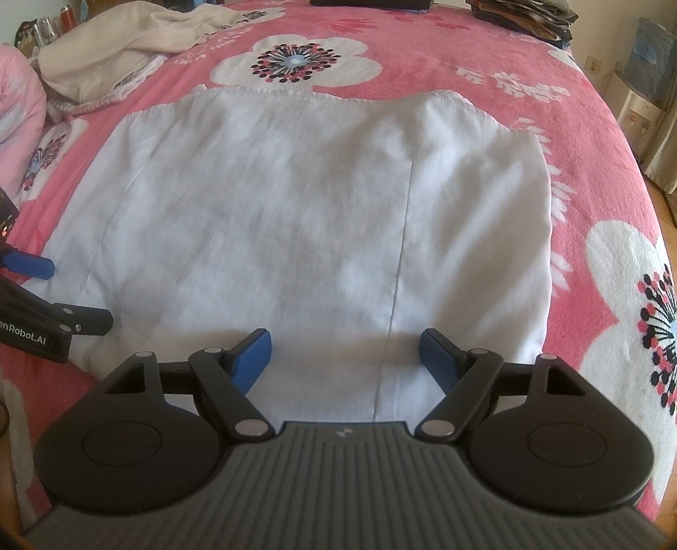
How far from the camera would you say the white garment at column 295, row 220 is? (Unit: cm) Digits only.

18.9

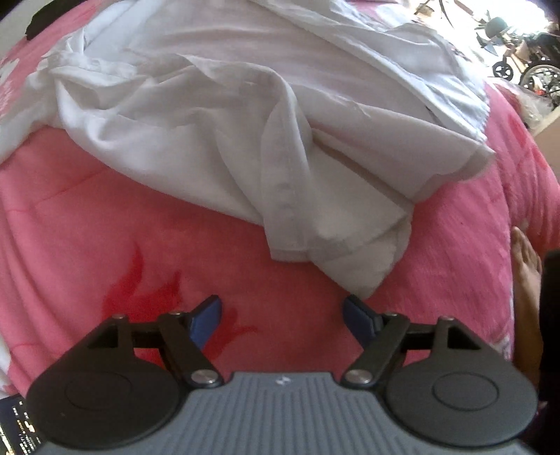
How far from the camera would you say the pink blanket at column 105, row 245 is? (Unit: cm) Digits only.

15.1

